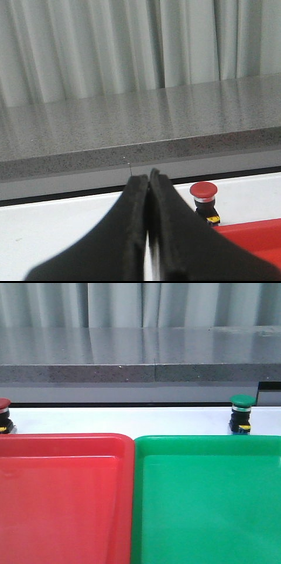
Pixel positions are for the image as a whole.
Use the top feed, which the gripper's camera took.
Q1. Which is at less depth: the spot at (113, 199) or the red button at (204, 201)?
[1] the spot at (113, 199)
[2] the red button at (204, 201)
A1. [2]

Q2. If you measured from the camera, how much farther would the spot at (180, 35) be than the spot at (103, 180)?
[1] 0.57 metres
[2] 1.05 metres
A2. [1]

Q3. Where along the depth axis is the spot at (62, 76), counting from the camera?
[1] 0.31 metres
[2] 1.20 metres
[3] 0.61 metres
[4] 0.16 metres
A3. [2]

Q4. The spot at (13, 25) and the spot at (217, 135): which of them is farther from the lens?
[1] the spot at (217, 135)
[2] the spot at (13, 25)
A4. [2]

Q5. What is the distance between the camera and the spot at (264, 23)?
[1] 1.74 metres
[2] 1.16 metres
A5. [2]

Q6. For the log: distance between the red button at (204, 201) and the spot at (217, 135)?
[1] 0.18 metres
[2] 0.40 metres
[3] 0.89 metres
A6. [1]

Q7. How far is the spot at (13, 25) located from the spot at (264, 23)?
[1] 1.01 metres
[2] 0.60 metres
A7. [1]

